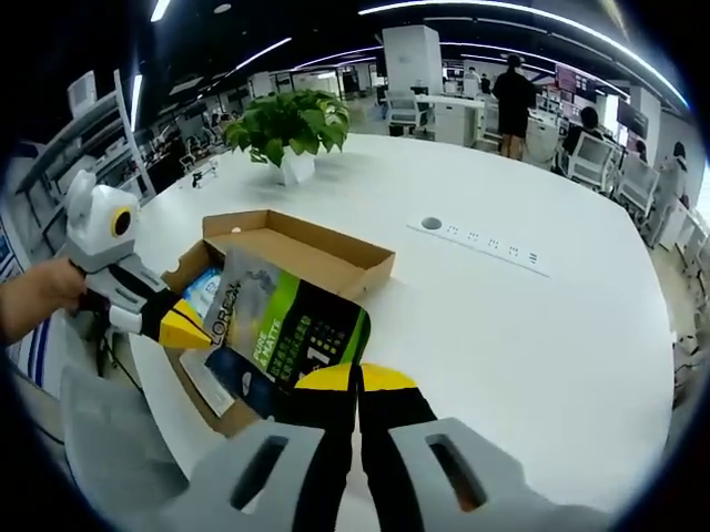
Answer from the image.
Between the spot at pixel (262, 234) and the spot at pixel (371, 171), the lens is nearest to the spot at pixel (262, 234).
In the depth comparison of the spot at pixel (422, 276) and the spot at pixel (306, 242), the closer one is the spot at pixel (422, 276).
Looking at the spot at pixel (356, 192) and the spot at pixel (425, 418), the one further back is the spot at pixel (356, 192).
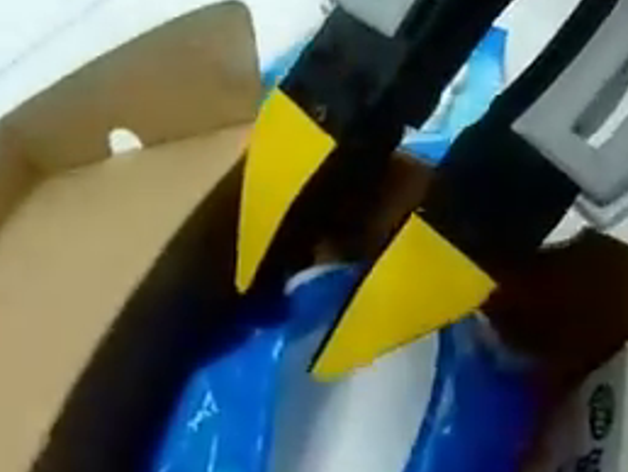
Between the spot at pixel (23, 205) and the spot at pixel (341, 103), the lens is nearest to the spot at pixel (341, 103).
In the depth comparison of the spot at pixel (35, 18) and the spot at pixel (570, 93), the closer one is the spot at pixel (570, 93).
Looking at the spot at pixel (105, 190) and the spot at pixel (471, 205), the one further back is the spot at pixel (105, 190).
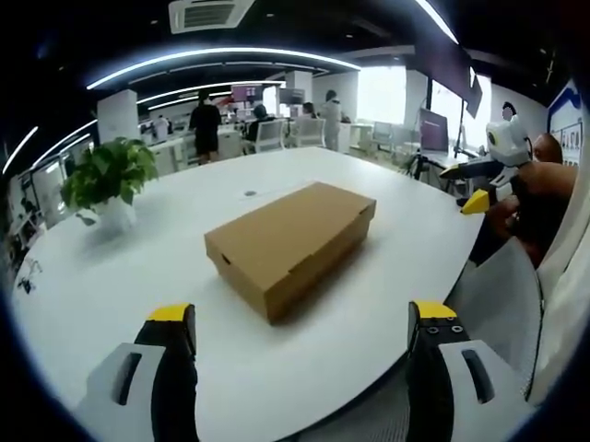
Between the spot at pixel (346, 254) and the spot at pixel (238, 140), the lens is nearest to the spot at pixel (346, 254).
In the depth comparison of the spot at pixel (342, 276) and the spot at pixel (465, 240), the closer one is the spot at pixel (342, 276).
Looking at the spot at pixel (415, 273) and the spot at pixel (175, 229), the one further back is the spot at pixel (175, 229).
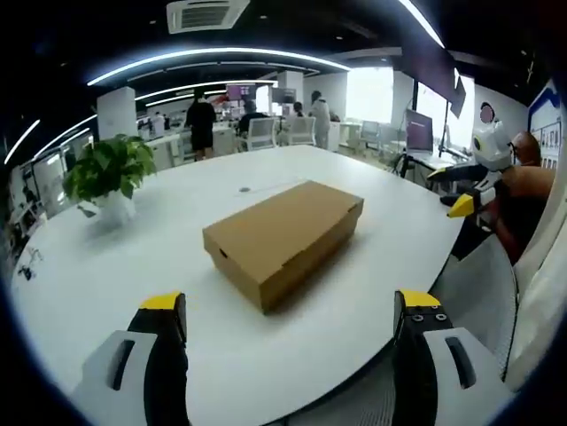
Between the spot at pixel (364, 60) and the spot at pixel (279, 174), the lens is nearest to the spot at pixel (279, 174).
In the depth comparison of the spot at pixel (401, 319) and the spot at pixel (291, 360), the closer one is the spot at pixel (401, 319).
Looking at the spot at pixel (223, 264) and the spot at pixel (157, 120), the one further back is the spot at pixel (157, 120).
